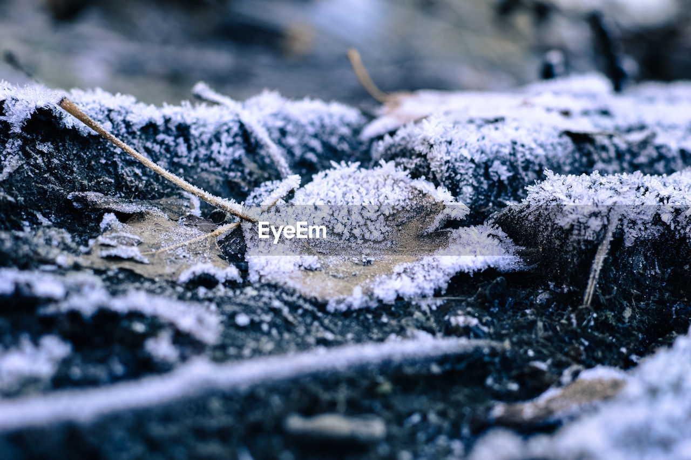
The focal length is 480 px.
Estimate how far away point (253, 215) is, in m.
0.089
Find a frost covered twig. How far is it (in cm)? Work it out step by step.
Position in the image: (155, 167)
Endpoints: (59, 104), (255, 220)
Size in the image = sqrt((255 - 59)^2 + (220 - 104)^2) = 228 px
Physical size ≈ 4.2 cm
Distance from the camera = focal length * physical size / size in the image = 480 * 4.2 / 228 = 8.8 cm
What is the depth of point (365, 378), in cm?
6.5
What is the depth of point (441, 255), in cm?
8.4
